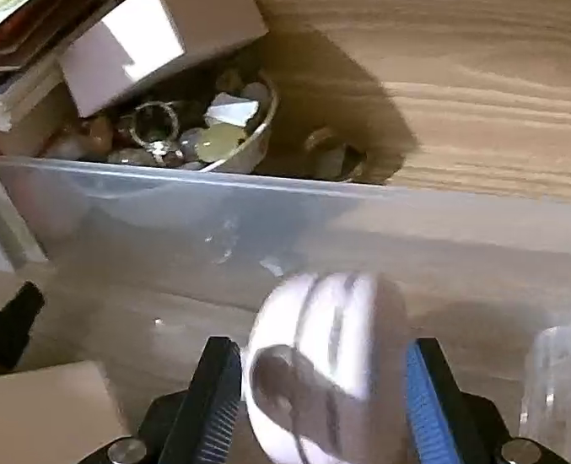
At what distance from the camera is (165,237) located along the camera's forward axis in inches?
9.14

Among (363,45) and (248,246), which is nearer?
(248,246)

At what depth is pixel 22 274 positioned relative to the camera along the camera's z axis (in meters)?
0.27

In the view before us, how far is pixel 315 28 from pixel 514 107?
0.11m

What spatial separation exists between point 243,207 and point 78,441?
9.4cm

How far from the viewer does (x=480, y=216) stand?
0.472 feet

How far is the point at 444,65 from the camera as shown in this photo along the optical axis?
0.23 metres

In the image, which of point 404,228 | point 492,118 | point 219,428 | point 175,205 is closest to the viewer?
point 219,428

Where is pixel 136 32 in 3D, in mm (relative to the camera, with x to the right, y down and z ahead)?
(-61, -80, 195)

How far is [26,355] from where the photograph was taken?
224 millimetres

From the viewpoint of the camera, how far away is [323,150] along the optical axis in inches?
10.66

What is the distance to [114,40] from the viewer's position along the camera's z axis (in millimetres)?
202

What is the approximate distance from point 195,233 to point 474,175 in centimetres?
15.1

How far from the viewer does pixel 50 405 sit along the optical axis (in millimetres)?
135

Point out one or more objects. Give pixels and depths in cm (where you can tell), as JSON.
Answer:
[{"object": "wood-grain desk", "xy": [494, 2], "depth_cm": 20.3}, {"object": "round white ridged case", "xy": [326, 381]}, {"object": "pale pink box", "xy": [158, 37], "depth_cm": 19.3}]

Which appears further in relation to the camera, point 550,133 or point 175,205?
point 550,133

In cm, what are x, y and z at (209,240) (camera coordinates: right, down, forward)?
(-3.2, 0.4, 21.6)

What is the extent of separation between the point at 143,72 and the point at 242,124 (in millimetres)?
48
